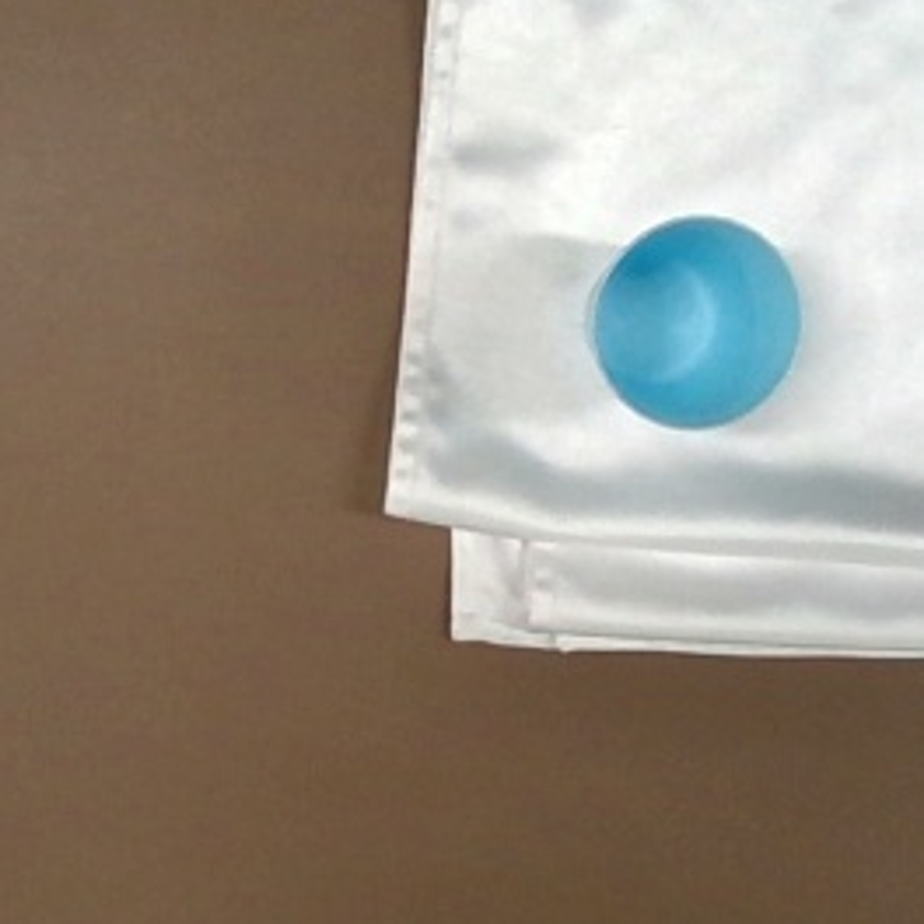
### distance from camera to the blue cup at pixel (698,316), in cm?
49.4 centimeters

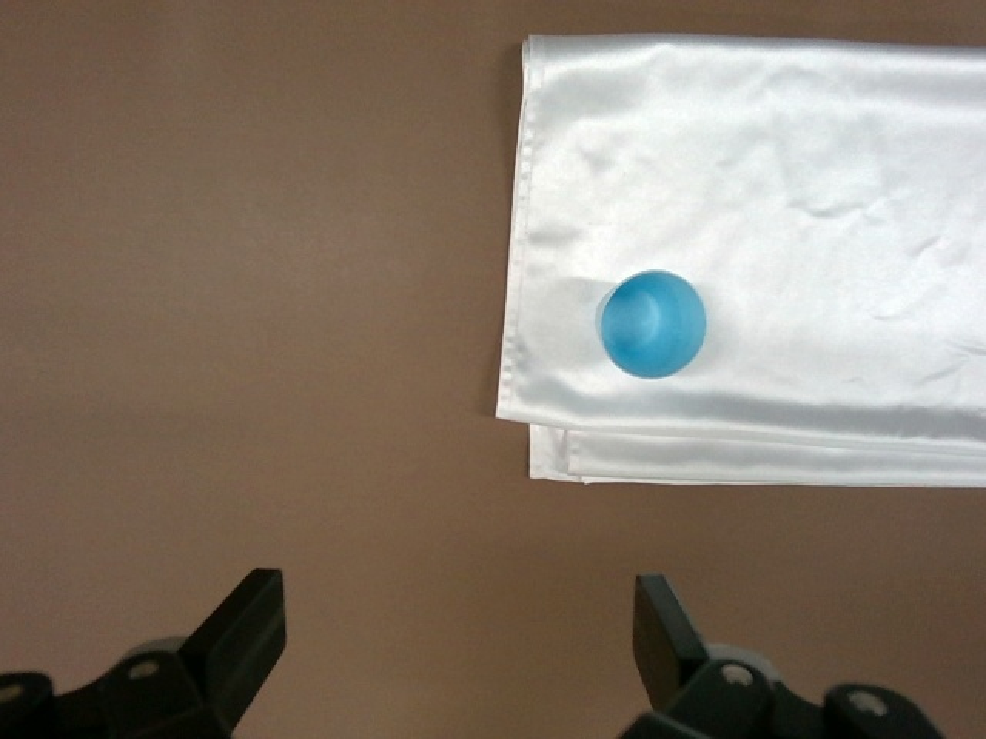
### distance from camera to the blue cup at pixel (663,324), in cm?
43.4 centimeters

